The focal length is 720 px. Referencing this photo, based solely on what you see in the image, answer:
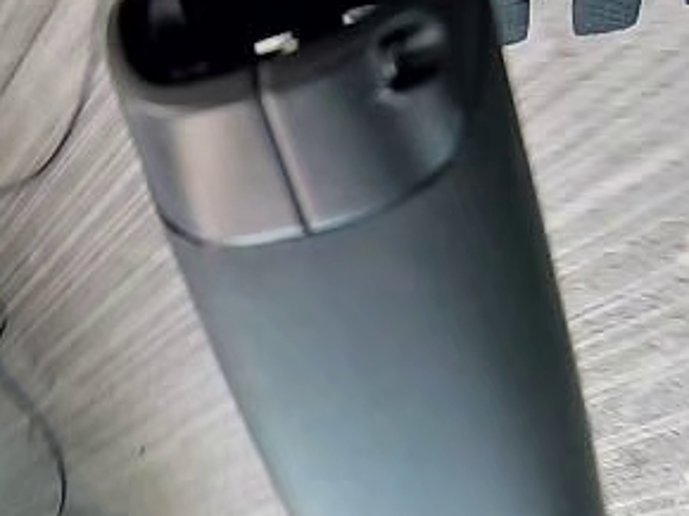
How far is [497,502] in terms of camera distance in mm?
68

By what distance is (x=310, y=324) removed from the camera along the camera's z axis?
59 millimetres

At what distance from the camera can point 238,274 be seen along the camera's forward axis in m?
0.058

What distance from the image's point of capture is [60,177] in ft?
2.415

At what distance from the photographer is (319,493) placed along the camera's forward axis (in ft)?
0.228

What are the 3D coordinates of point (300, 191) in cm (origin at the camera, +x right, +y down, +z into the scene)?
(-0.3, -0.5, 5.4)

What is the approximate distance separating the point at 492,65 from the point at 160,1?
27 mm

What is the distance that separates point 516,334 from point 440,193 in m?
0.015

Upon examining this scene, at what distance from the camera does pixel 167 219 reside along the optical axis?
2.33 inches

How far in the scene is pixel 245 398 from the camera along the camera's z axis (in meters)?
0.067

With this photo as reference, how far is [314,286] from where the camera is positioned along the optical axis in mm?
57

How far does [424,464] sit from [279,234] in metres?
0.026

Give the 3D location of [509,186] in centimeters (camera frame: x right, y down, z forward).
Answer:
(1.3, -0.6, 5.8)

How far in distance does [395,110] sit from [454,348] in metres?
0.020

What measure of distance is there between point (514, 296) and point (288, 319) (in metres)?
0.019

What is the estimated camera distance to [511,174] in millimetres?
59

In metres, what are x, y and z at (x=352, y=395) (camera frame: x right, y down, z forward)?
(0.001, 0.012, 0.062)

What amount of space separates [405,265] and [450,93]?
13 millimetres
